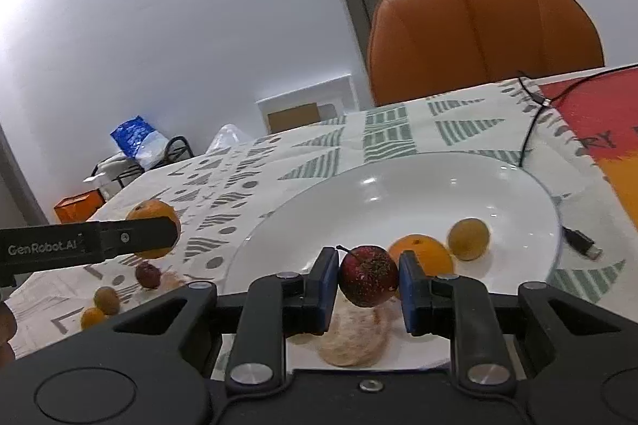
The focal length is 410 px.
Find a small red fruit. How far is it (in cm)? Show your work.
Position in the image: (368, 274)
Edges: (367, 245), (368, 307)
Size in the image = √((368 − 367)² + (307 − 245)²) = 62 px
Real size ≈ 1.9 cm
Distance = focal length × real size / size in the image = 410 × 1.9 / 62 = 12.6 cm
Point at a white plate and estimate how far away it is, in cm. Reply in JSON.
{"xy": [414, 198], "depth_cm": 30.1}
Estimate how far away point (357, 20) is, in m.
1.648
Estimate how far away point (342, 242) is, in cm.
29.3
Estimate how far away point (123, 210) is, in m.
0.516
